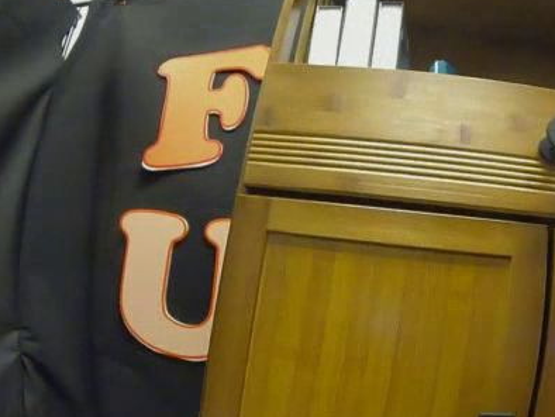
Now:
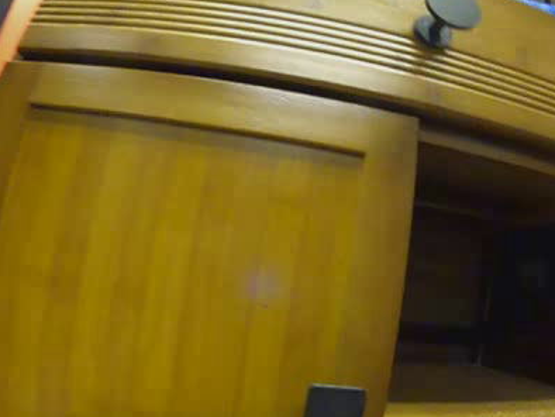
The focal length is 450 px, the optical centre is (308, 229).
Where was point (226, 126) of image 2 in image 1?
[413, 244]
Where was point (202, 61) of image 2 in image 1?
[390, 195]
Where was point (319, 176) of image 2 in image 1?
[480, 275]
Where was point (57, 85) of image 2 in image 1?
[286, 217]
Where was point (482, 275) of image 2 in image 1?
out of view
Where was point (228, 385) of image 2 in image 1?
out of view
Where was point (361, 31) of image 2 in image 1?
[500, 159]
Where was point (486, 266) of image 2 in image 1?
out of view
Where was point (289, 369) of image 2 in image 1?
[463, 407]
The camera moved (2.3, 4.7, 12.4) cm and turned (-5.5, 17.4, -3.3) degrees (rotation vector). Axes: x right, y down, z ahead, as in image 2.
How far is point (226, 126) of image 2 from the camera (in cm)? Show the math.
In image 1: (413, 244)
Lens distortion: too large to triangulate
Estimated depth: about 24.7 cm
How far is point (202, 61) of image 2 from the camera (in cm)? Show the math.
In image 1: (390, 195)
Lens distortion: too large to triangulate
Estimated depth: about 24.9 cm
